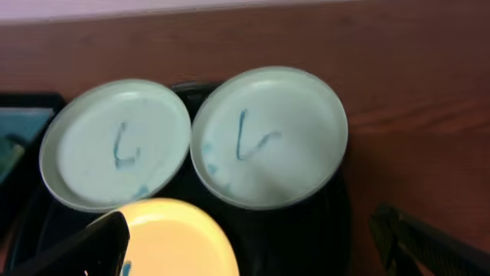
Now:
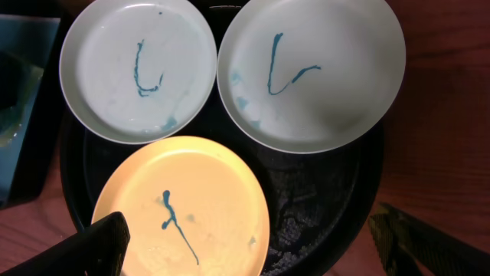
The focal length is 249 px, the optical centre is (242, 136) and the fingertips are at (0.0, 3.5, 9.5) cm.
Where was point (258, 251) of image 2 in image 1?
out of view
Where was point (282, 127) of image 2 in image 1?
[251, 187]
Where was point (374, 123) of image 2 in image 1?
[332, 174]
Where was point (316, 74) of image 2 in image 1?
[278, 140]
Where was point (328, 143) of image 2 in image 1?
[293, 197]
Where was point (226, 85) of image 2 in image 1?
[198, 154]
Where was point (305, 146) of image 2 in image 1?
[272, 203]
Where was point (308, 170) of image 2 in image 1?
[279, 229]
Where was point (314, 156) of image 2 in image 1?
[281, 212]
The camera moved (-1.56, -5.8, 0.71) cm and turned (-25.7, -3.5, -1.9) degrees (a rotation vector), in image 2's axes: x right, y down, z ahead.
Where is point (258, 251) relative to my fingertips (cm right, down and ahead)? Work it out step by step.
Same point in image 1: out of view, so can't triangulate
Depth ≈ 24.4 cm
Right of the camera = (x − centre x) × depth ÷ focal length = (258 − 242) × 24.4 ÷ 249 = 1.6 cm
Down from the camera = (y − centre y) × depth ÷ focal length = (251 − 136) × 24.4 ÷ 249 = 11.3 cm
From the fingertips = (right, down, depth) − fingertips = (1.6, 11.3, 24.4) − (0.0, 3.5, 9.5) = (1.6, 7.8, 14.9) cm
Would the fingertips close on that exact spot? no
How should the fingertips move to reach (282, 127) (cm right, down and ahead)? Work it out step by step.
Same point in image 1: (251, 187)
Lens distortion: small
With the camera's turn undone = (251, 187) rotated by (25.7, 3.5, 1.9) degrees = (267, 74)
Parallax in y = 74 − 127 = -53 px
Pixels from centre = 74 − 136 = -62 px
Depth = (focal length × move down − pixels from centre × move ahead) ÷ parallax = (249 × (-5.8) − (-62) × 0.71) ÷ (-53) = (-1444.2 − (-44.02)) ÷ (-53) = -1400.18 ÷ (-53) = 26.4 cm
Right of the camera = (x − centre x) × depth ÷ focal length = (282 − 242) × 26.4 ÷ 249 = 4.2 cm
Down from the camera = (y − centre y) × depth ÷ focal length = (127 − 136) × 26.4 ÷ 249 = -1.0 cm
From the fingertips = (right, down, depth) − fingertips = (4.2, -1.0, 26.4) − (0.0, 3.5, 9.5) = (4.2, -4.5, 16.9) cm
Would the fingertips close on that exact spot? no
